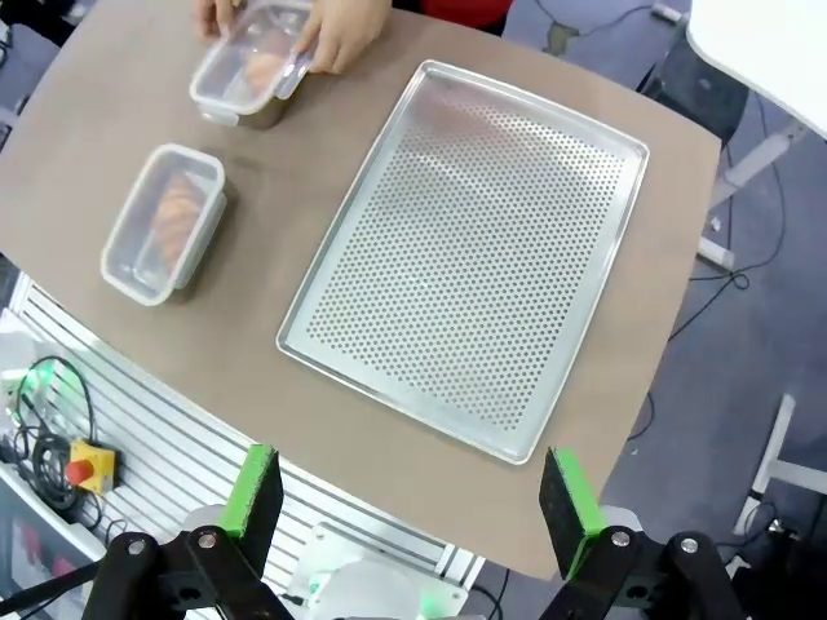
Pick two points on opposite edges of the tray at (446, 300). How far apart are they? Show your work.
Real size ~ 30.8 cm
Edge pixels: (348, 195), (592, 311)
Size in the image = sqrt((592 - 348)**2 + (311 - 195)**2) = 270 px
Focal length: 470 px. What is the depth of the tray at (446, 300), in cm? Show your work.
Distance = focal length * real size / size in the image = 470 * 30.8 / 270 = 53.6 cm
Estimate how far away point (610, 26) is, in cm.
147.2
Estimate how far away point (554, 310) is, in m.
0.495
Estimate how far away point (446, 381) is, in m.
0.498
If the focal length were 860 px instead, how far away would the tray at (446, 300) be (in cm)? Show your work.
Distance = focal length * real size / size in the image = 860 * 30.8 / 270 = 98.1 cm
